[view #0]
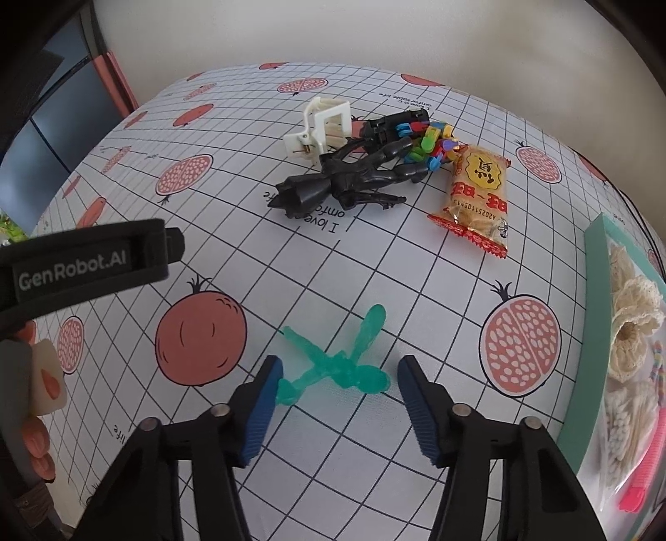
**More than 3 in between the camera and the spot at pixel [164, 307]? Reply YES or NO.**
YES

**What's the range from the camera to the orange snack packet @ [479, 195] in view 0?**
approx. 5.4 in

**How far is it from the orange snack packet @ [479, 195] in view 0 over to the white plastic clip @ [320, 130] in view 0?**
approx. 4.6 in

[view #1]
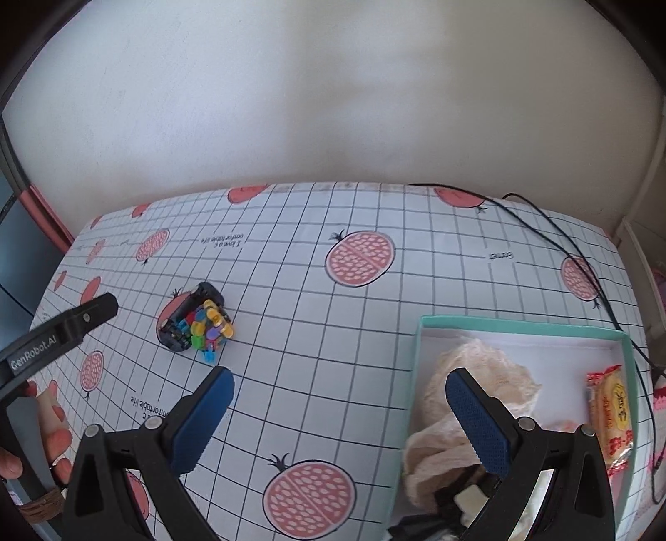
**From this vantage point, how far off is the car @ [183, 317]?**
approx. 7.9 in

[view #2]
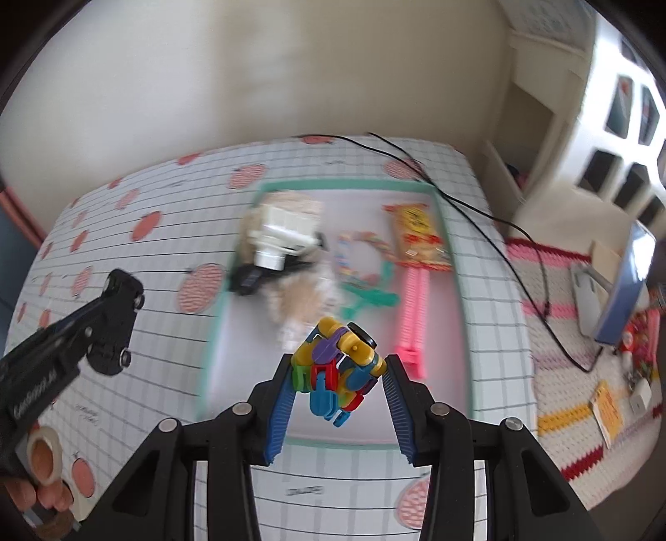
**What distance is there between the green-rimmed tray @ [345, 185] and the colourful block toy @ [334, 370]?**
approx. 10.8 in

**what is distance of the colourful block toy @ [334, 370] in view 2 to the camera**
approx. 3.9 in

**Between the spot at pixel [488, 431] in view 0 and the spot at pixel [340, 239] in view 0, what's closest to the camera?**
the spot at pixel [488, 431] in view 0

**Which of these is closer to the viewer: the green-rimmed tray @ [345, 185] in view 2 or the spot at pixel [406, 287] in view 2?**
the spot at pixel [406, 287] in view 2

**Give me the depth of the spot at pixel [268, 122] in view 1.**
approx. 12.5 in

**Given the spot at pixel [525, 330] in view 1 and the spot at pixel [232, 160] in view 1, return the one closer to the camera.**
the spot at pixel [525, 330] in view 1

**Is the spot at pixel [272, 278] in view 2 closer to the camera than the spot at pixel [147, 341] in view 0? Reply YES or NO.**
NO

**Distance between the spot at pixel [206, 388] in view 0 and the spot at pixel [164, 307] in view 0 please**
approx. 2.6 in

